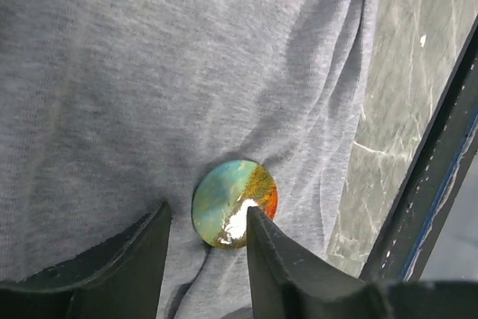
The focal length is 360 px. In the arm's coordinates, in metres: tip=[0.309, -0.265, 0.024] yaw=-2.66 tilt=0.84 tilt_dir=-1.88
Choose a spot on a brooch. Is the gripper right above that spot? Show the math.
Brooch: at (235, 204)
Spot straight below the gripper: (194, 206)
Error right in the picture: about 0.018 m
Error up in the picture: about -0.003 m
Picture right, in the arm's axes = (cos(yaw), sin(yaw)) = (cos(-2.66), sin(-2.66)) = (-0.886, -0.463)
Picture up, in the arm's axes = (-sin(yaw), cos(yaw)) = (0.463, -0.886)
Move = error right * picture right + error up * picture up = 0.018 * (-0.886, -0.463) + (-0.003) * (0.463, -0.886) = (-0.017, -0.006) m
Target = tip + move = (0.309, -0.265) + (-0.017, -0.006) = (0.292, -0.271) m
Distance to move = sqrt((-0.017)^2 + (-0.006)^2) = 0.018 m
Lined up (within 0.02 m)? 0.018 < 0.02, so yes
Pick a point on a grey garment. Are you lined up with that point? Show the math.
Grey garment: at (114, 70)
Spot straight below the gripper: (194, 206)
Error right in the picture: about -0.032 m
Error up in the picture: about 0.058 m
Picture right, in the arm's axes = (cos(yaw), sin(yaw)) = (cos(-2.66), sin(-2.66)) = (-0.886, -0.463)
Picture up, in the arm's axes = (-sin(yaw), cos(yaw)) = (0.463, -0.886)
Move = error right * picture right + error up * picture up = -0.032 * (-0.886, -0.463) + 0.058 * (0.463, -0.886) = (0.055, -0.037) m
Target = tip + move = (0.309, -0.265) + (0.055, -0.037) = (0.364, -0.302) m
Distance to move = sqrt(0.055^2 + (-0.037)^2) = 0.066 m
Lined up (within 0.02 m)? 0.066 >= 0.02, so no
